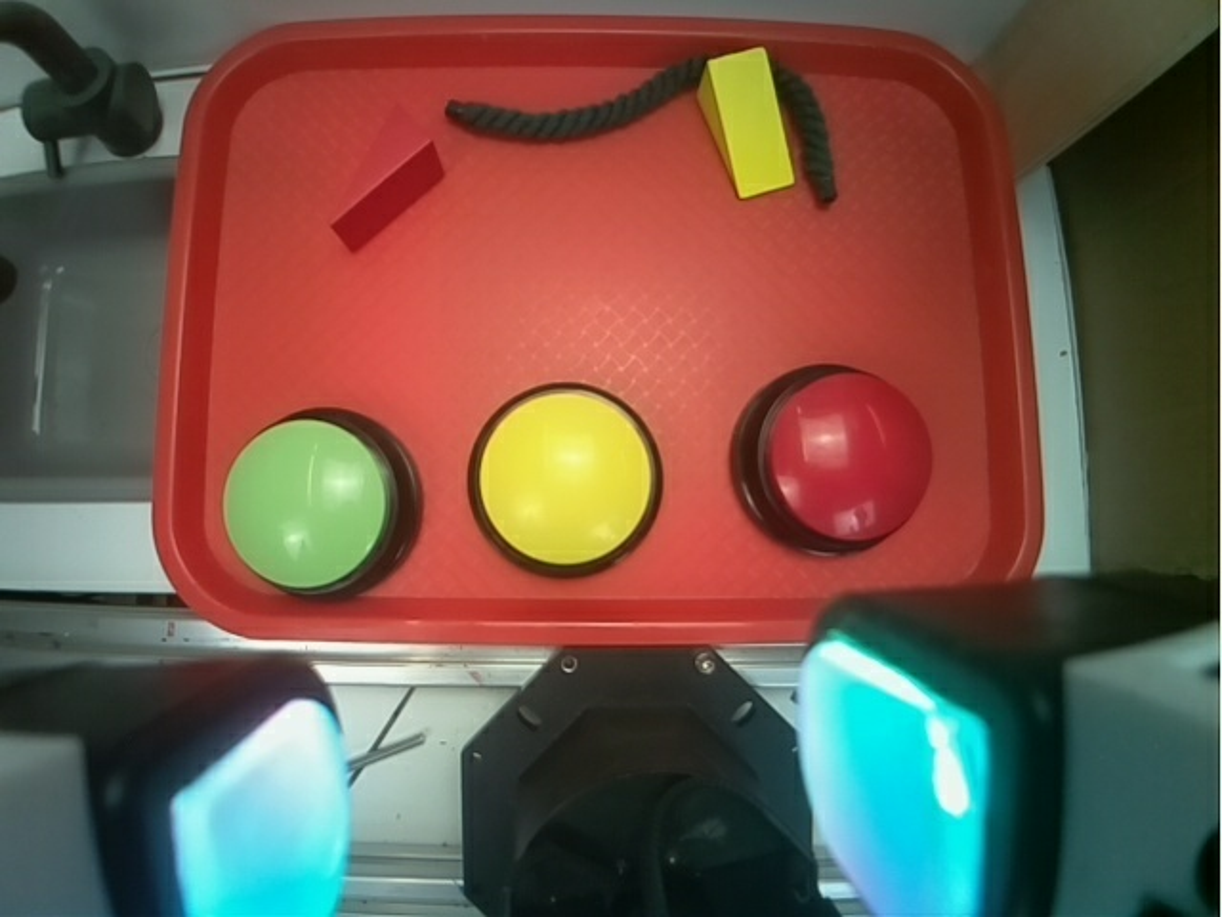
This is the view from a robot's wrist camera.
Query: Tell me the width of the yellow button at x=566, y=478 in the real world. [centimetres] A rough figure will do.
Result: 8 cm.
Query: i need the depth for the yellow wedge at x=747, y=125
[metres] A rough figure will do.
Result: 0.29 m.
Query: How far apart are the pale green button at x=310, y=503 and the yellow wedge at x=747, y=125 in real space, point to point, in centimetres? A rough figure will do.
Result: 26 cm.
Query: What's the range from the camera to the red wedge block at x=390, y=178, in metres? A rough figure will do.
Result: 0.28 m.
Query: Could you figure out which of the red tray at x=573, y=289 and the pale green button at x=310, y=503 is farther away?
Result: The red tray.
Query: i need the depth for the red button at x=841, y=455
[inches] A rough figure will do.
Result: 11 in.
